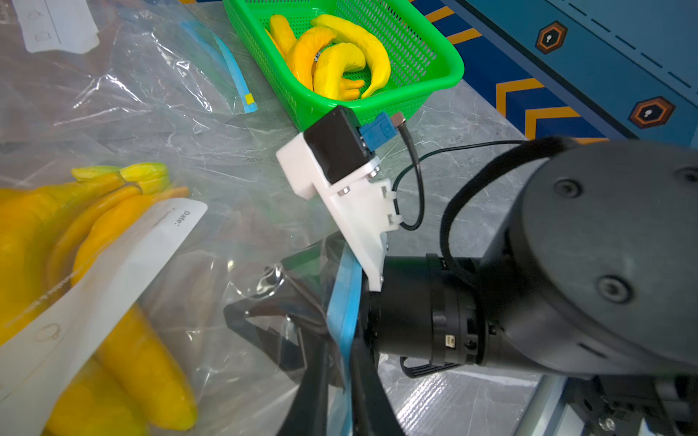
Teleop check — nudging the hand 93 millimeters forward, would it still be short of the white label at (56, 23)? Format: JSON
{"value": true}
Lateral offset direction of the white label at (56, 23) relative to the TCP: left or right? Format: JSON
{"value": "left"}
